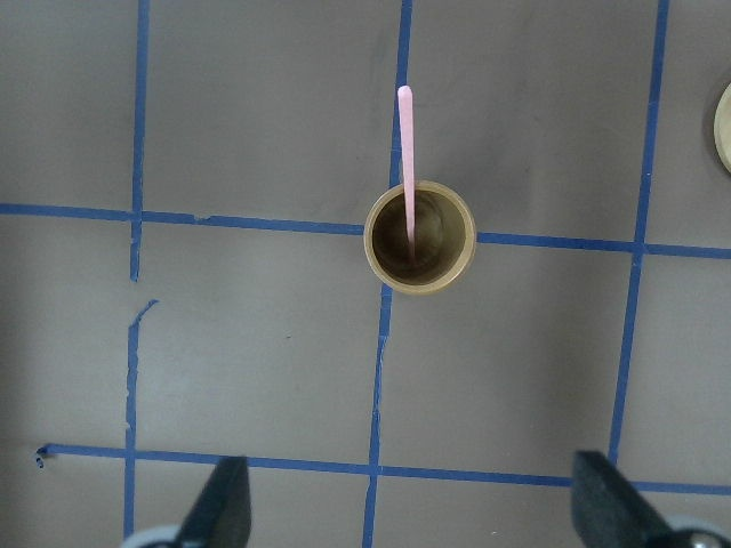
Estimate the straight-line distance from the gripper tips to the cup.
11.9 inches
